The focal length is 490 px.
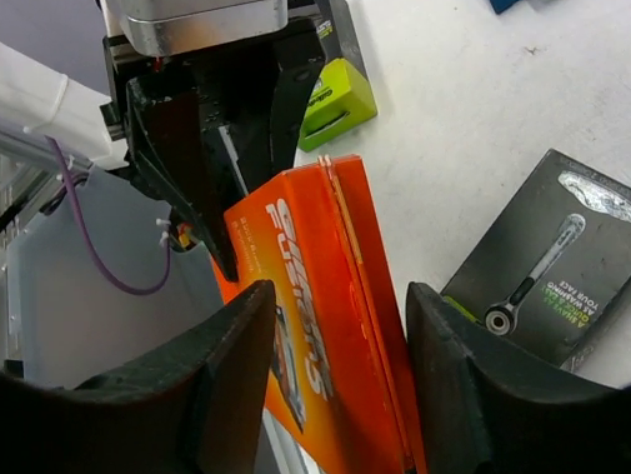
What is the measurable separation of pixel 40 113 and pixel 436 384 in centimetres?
46.1

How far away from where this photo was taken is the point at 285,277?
6.29 inches

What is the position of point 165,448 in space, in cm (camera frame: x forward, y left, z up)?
(6.3, 1.9, -2.7)

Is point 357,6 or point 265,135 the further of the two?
point 357,6

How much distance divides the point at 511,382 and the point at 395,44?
52.4cm

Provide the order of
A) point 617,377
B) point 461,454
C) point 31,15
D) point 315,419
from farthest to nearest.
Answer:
point 31,15 > point 617,377 > point 315,419 > point 461,454

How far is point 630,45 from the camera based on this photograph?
0.383 metres

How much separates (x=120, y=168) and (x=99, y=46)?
1.087ft

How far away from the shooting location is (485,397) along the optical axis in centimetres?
6.6

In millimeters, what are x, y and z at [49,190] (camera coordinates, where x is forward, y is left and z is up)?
(920, 487, 85)

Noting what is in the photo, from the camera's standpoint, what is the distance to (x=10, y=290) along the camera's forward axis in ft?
2.990

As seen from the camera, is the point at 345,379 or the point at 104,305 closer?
the point at 345,379

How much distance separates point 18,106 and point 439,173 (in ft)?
1.242

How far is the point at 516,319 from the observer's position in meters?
0.329

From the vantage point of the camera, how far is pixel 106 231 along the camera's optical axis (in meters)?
0.772

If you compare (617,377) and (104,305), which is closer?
(617,377)

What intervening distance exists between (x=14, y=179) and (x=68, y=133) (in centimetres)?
68.0

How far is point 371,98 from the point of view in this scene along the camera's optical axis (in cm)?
52.3

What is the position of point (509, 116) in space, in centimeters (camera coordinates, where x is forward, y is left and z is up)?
(43.1, -17.5, 10.8)

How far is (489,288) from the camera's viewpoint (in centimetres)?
34.6

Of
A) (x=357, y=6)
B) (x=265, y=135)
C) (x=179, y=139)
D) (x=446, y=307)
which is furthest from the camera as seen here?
(x=357, y=6)

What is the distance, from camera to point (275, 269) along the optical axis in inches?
6.69

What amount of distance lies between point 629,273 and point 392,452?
24.2 cm
